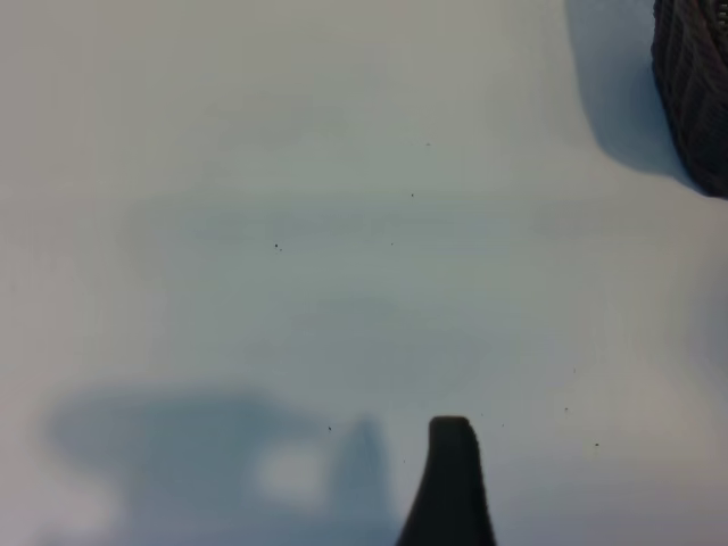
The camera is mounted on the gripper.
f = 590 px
Question: How far is the spot at pixel (299, 429) from where the picture was taken?
Answer: about 23.2 centimeters

Question: What's the distance from my viewpoint to the spot at pixel (609, 150)?
Answer: about 30.8 centimeters

Question: what depth is the spot at pixel (496, 365) at
Answer: about 24.7 centimeters

Question: please estimate depth for the spot at pixel (526, 240)
Answer: about 27.8 centimeters

Question: Hey, which is nearer the camera, the spot at pixel (297, 312) or the spot at pixel (207, 72)?
Answer: the spot at pixel (297, 312)

